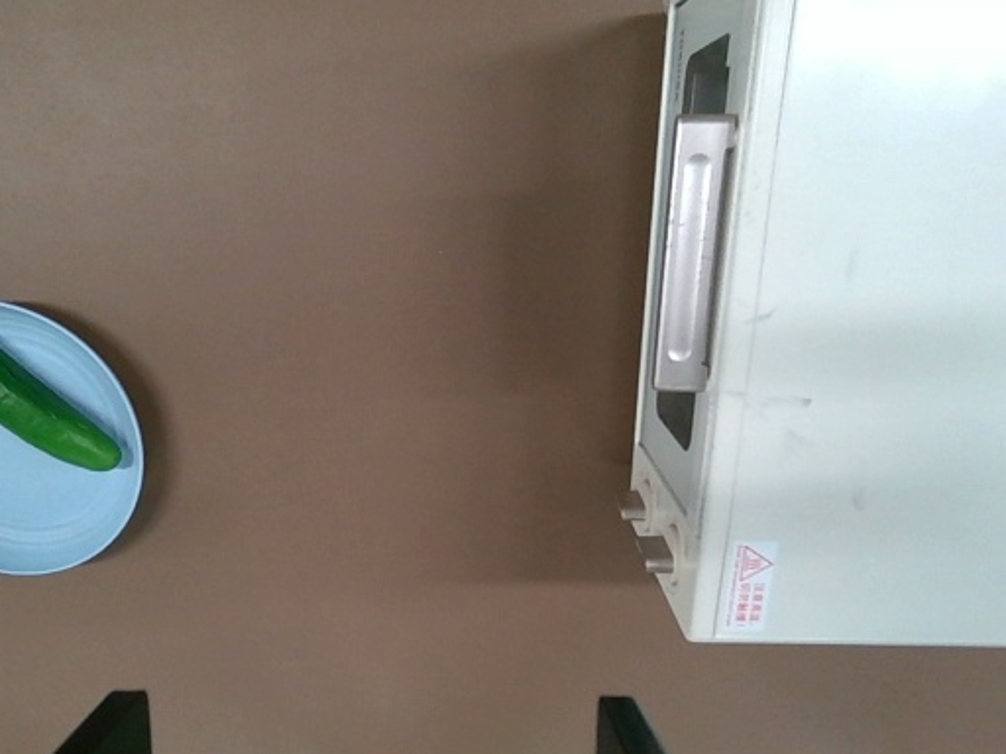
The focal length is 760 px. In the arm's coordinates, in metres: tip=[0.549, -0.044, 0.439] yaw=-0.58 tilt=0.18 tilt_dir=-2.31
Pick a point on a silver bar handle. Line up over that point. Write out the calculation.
Silver bar handle: at (704, 136)
Going straight down, the gripper lands at: (439, 333)
Gap right in the picture ≈ 0.132 m
Gap up in the picture ≈ 0.123 m
Picture right, in the arm's axes = (cos(yaw), sin(yaw)) = (cos(-0.58), sin(-0.58)) = (0.836, -0.548)
Picture up, in the arm's axes = (-sin(yaw), cos(yaw)) = (0.548, 0.836)
Move = gap right · picture right + gap up · picture up = 0.132 · (0.836, -0.548) + 0.123 · (0.548, 0.836) = (0.178, 0.030) m
Goal = tip + move = (0.549, -0.044) + (0.178, 0.030) = (0.727, -0.014) m
Length of the move = √(0.178² + 0.030²) = 0.181 m
Lined up already (within 0.02 m)? 0.181 ≥ 0.02, so no
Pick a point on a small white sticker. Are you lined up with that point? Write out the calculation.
Small white sticker: at (755, 558)
Going straight down, the gripper lands at: (439, 333)
Gap right in the picture ≈ 0.171 m
Gap up in the picture ≈ -0.089 m
Picture right, in the arm's axes = (cos(yaw), sin(yaw)) = (cos(-0.58), sin(-0.58)) = (0.836, -0.548)
Picture up, in the arm's axes = (-sin(yaw), cos(yaw)) = (0.548, 0.836)
Move = gap right · picture right + gap up · picture up = 0.171 · (0.836, -0.548) + (-0.089) · (0.548, 0.836) = (0.094, -0.168) m
Goal = tip + move = (0.549, -0.044) + (0.094, -0.168) = (0.643, -0.212) m
Length of the move = √(0.094² + (-0.168)²) = 0.193 m
Lined up (within 0.02 m)? 0.193 ≥ 0.02, so no
